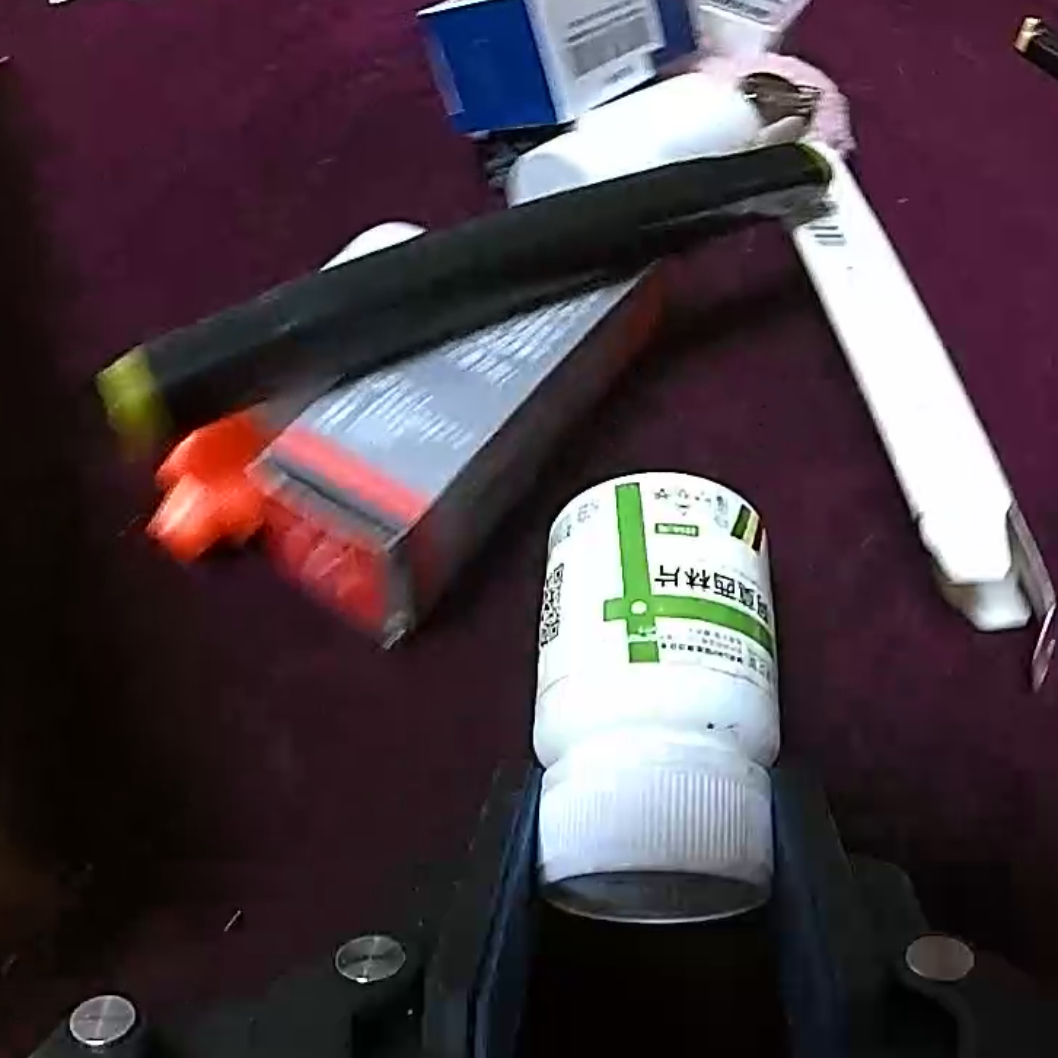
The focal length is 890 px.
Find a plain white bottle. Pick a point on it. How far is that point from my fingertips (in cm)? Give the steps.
Where the fingertips would meet: pixel (640, 798), depth ≈ 13.1 cm
Plain white bottle: pixel (659, 621), depth ≈ 11.5 cm
Forward = object depth - fingertip depth = 11.5 - 13.1 = -1.6 cm
Right of the fingertips ≈ 0.2 cm
Down from the fingertips ≈ -2.8 cm
Distance = √(forward² + right² + down²) = √((-1.6)² + 0.2² + (-2.8)²) = 3.2 cm
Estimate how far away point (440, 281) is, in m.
0.14
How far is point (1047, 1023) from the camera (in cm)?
6.8
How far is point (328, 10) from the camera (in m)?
0.27
